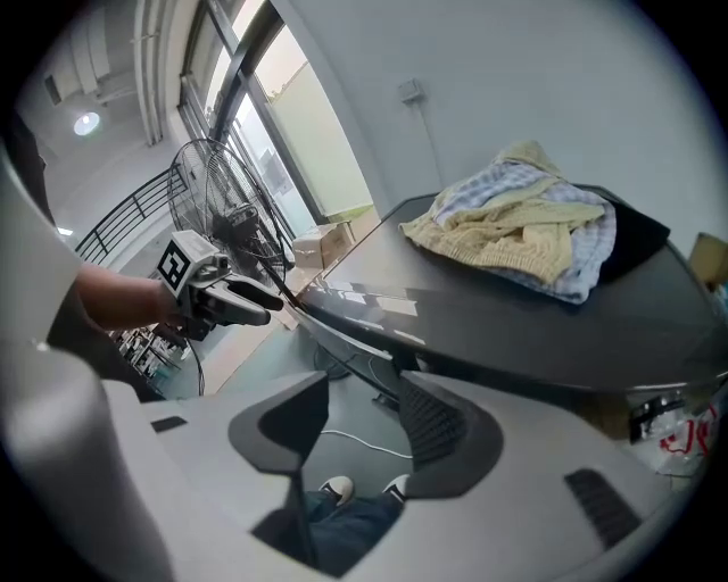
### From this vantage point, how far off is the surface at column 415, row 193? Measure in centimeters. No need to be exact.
74 cm

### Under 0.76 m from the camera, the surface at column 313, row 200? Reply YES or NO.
NO

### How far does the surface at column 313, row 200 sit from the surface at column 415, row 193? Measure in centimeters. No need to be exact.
124 cm

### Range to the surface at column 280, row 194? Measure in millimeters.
1814 mm

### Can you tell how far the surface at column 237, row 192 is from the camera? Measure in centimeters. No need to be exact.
224 cm

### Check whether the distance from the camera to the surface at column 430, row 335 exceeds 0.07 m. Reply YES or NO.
YES

